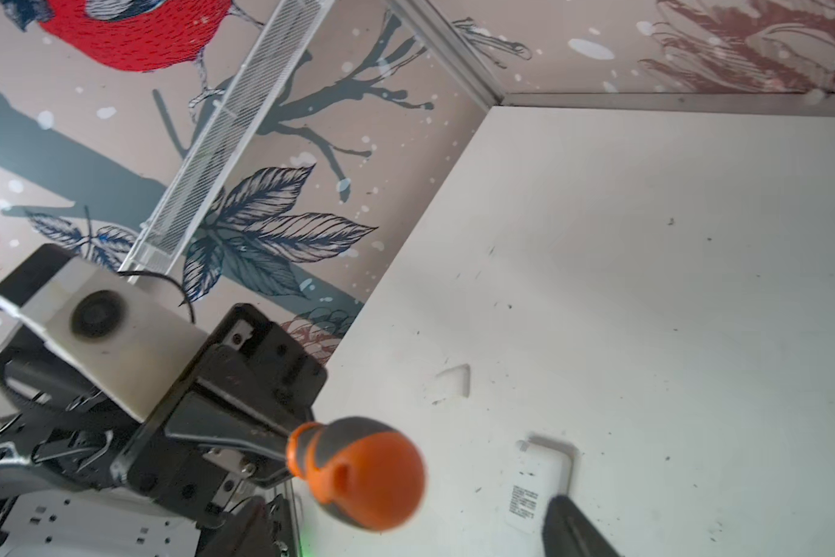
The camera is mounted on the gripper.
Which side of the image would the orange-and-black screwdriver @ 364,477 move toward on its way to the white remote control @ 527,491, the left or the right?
Right
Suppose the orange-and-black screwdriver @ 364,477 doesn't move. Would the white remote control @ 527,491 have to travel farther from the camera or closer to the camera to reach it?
Closer
